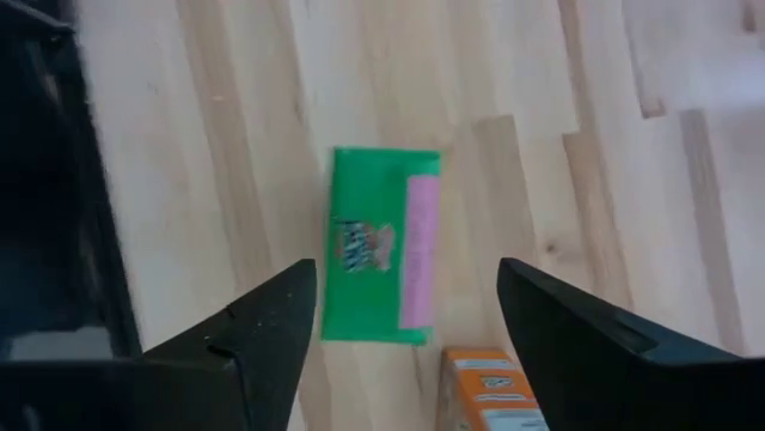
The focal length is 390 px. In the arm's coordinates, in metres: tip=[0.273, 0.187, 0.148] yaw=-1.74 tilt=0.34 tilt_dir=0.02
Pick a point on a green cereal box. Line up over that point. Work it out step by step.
Green cereal box: at (383, 278)
Spot straight below the gripper: (414, 265)
Offset right in the image ≈ -0.011 m
Offset up in the image ≈ -0.005 m
Image right, in the arm's axes = (cos(yaw), sin(yaw)) = (cos(-1.74), sin(-1.74)) = (-0.168, -0.986)
Image up, in the arm's axes = (-sin(yaw), cos(yaw)) = (0.986, -0.168)
Move = offset right · image right + offset up · image up = -0.011 · (-0.168, -0.986) + (-0.005) · (0.986, -0.168) = (-0.003, 0.012) m
Goal = tip + move = (0.273, 0.187) + (-0.003, 0.012) = (0.270, 0.199) m
Distance to move = √((-0.003)² + 0.012²) = 0.012 m
Lined up before moving (within 0.02 m)? 0.012 < 0.02, so yes
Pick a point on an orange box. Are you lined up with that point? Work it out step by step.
Orange box: at (495, 389)
Spot straight below the gripper: (414, 265)
Offset right in the image ≈ 0.045 m
Offset up in the image ≈ -0.078 m
Image right, in the arm's axes = (cos(yaw), sin(yaw)) = (cos(-1.74), sin(-1.74)) = (-0.168, -0.986)
Image up, in the arm's axes = (-sin(yaw), cos(yaw)) = (0.986, -0.168)
Move = offset right · image right + offset up · image up = 0.045 · (-0.168, -0.986) + (-0.078) · (0.986, -0.168) = (-0.084, -0.031) m
Goal = tip + move = (0.273, 0.187) + (-0.084, -0.031) = (0.189, 0.156) m
Distance to move = √((-0.084)² + (-0.031)²) = 0.090 m
Lined up (within 0.02 m)? 0.090 ≥ 0.02, so no
